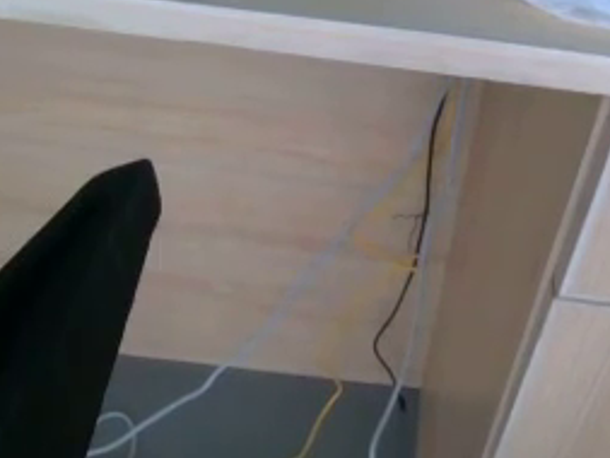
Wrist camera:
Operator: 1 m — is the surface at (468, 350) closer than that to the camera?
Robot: Yes.
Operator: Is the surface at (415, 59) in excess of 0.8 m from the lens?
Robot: No.
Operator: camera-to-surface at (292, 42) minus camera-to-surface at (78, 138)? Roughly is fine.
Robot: -0.69 m.
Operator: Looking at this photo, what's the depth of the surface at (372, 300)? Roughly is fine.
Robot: 1.13 m.
